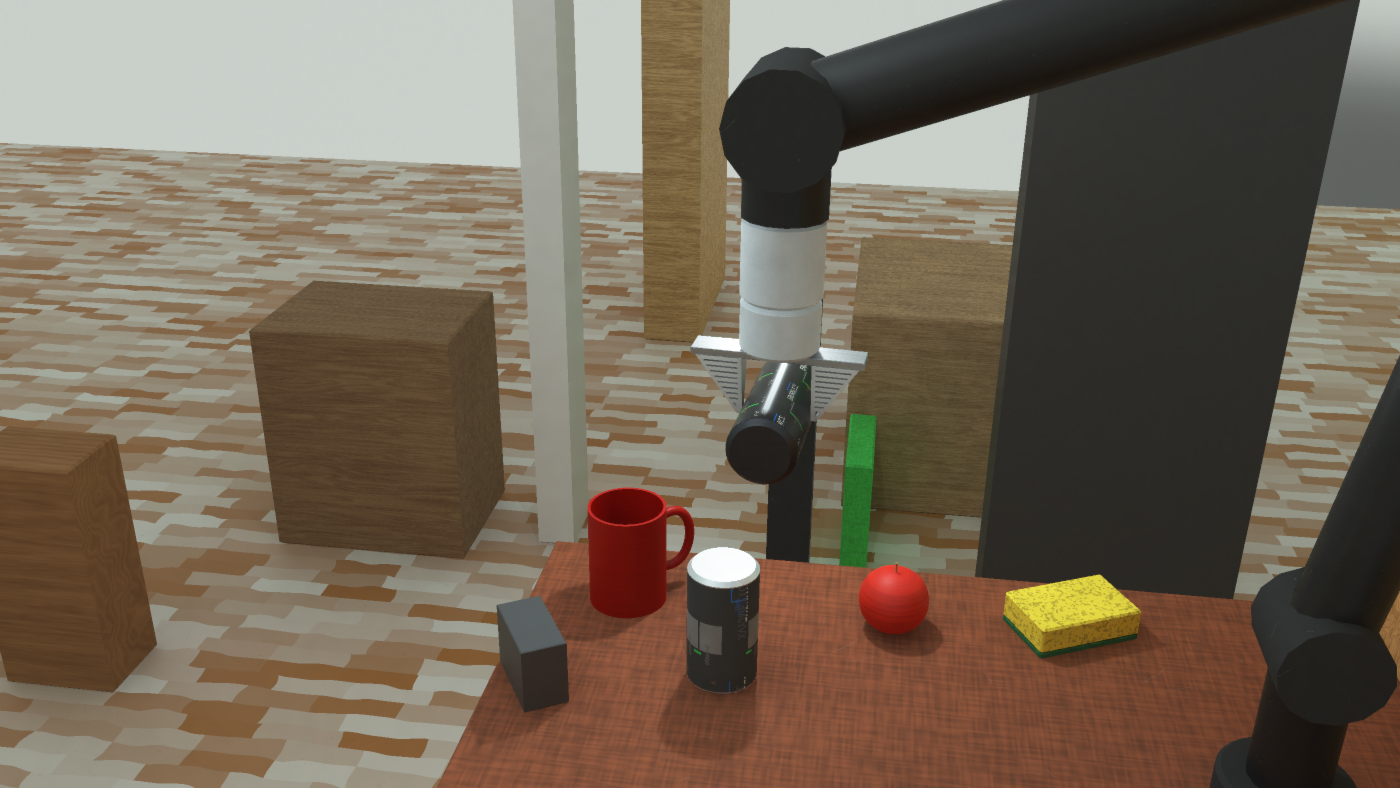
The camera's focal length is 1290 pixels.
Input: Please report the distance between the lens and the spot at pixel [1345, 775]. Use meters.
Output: 1.04
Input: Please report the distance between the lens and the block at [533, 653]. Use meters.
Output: 1.14
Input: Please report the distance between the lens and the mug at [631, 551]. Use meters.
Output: 1.26
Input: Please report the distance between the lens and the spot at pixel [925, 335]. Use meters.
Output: 2.63
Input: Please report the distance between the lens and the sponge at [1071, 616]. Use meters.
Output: 1.25
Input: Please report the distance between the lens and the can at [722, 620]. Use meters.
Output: 1.15
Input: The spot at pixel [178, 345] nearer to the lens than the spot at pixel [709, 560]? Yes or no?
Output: No
